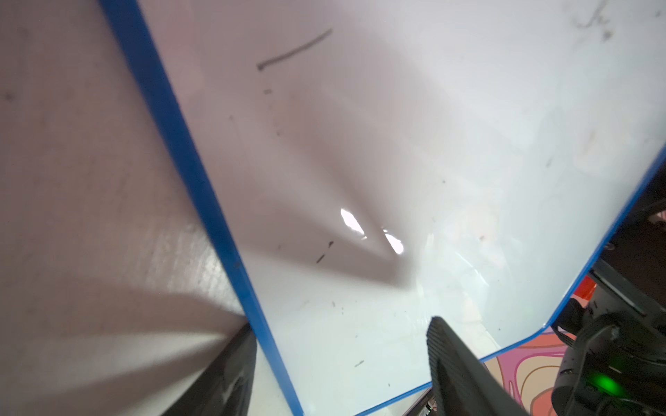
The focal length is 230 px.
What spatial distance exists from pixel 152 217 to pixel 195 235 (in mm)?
12

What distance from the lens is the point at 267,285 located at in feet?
0.286

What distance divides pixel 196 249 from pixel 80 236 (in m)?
0.024

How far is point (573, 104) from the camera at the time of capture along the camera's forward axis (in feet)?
0.243

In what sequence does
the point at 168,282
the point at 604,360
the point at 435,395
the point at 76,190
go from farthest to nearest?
1. the point at 604,360
2. the point at 435,395
3. the point at 168,282
4. the point at 76,190

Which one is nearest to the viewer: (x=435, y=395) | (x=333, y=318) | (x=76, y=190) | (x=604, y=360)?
(x=76, y=190)

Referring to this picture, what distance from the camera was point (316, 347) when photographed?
0.117m

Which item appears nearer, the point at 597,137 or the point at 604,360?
the point at 597,137

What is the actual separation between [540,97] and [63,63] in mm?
116

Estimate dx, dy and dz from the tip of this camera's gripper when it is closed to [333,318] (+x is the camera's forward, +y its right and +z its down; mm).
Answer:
(18, 0, 2)

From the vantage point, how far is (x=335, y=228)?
8.5 centimetres

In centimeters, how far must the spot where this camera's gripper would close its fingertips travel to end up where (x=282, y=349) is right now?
2.9

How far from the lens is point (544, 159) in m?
0.086

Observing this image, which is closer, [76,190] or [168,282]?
[76,190]

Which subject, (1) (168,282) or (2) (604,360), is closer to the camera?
(1) (168,282)

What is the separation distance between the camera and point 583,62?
65mm

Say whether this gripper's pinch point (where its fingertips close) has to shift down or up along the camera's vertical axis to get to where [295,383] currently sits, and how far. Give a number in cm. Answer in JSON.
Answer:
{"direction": "down", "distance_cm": 3.8}

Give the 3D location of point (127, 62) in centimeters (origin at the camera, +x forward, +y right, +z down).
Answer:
(4.2, -3.8, -2.4)

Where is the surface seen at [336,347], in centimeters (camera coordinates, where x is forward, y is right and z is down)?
(12.5, 0.1, 7.2)

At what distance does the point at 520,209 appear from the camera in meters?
0.097

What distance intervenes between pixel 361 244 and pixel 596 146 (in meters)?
0.092

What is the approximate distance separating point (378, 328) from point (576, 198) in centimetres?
11.4

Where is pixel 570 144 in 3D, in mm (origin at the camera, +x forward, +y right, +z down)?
(85, 86, -21)

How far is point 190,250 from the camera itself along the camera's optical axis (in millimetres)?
68

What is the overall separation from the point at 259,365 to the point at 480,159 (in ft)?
0.384

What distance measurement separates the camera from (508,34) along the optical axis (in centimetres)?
6.0

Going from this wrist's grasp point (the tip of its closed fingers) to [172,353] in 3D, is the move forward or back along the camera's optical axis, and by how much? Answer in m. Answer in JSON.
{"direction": "back", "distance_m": 0.017}
